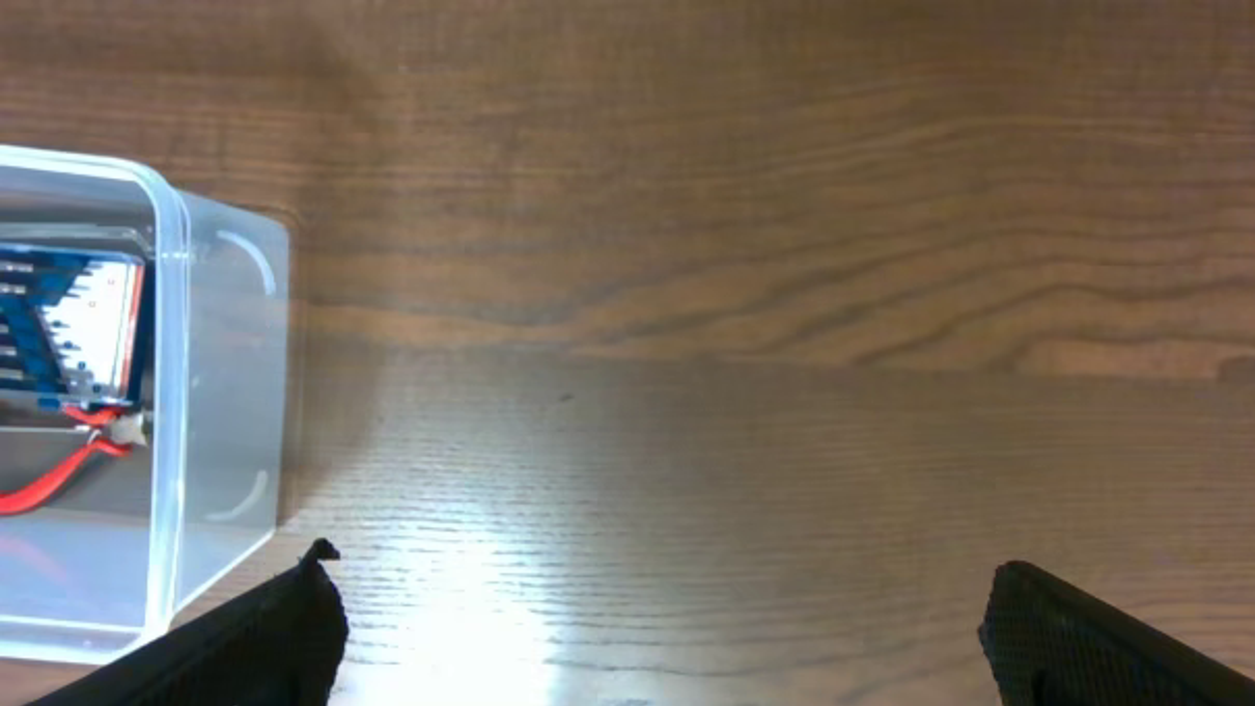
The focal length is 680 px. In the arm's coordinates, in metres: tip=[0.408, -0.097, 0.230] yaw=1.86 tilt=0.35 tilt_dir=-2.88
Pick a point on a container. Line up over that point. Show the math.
Container: at (162, 516)
Where the gripper would land: (654, 405)
Offset right in the image ≈ -0.178 m
Offset up in the image ≈ -0.030 m
Image right, in the arm's axes = (cos(yaw), sin(yaw)) = (cos(1.86), sin(1.86)) = (-0.285, 0.958)
Image up, in the arm's axes = (-sin(yaw), cos(yaw)) = (-0.958, -0.285)
Move = offset right × image right + offset up × image up = -0.178 × (-0.285, 0.958) + (-0.030) × (-0.958, -0.285) = (0.079, -0.162) m
Goal = tip + move = (0.408, -0.097) + (0.079, -0.162) = (0.487, -0.259) m
Distance to move = √(0.079² + (-0.162)²) = 0.180 m
Lined up before the move (within 0.02 m)? 0.180 ≥ 0.02, so no
